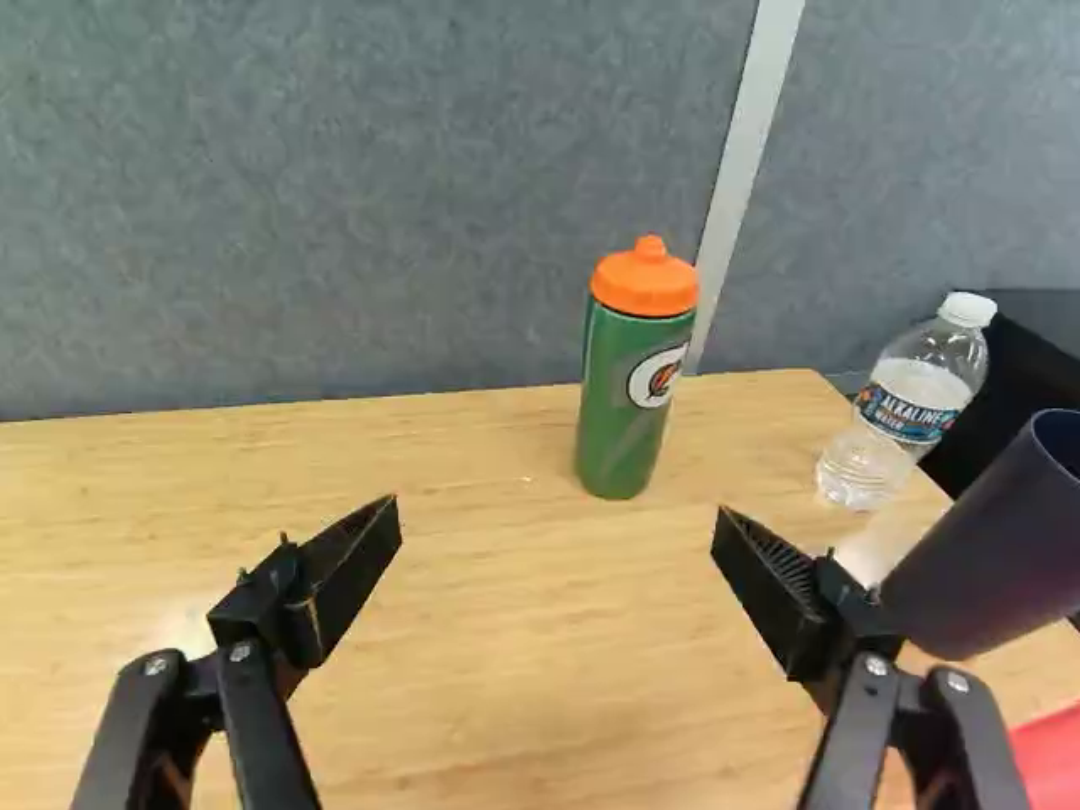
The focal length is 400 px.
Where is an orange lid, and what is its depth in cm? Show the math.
Location: (647, 282)
Opposite edges: (593, 275), (694, 275)
Size in the image = 694 - 593 = 101 px
Actual size ≈ 6.5 cm
Distance = focal length * actual size / size in the image = 400 * 6.5 / 101 = 25.7 cm
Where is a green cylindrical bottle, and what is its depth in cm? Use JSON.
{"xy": [638, 321], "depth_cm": 25.7}
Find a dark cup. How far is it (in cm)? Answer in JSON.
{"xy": [991, 574], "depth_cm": 22.9}
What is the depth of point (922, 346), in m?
0.287
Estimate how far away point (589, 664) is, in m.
0.274
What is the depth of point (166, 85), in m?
0.296
